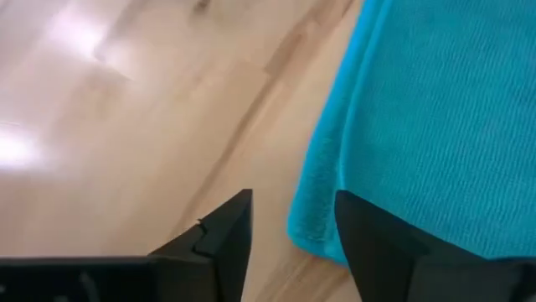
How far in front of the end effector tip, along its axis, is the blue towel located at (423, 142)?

3.0 centimetres

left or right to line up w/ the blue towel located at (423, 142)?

right

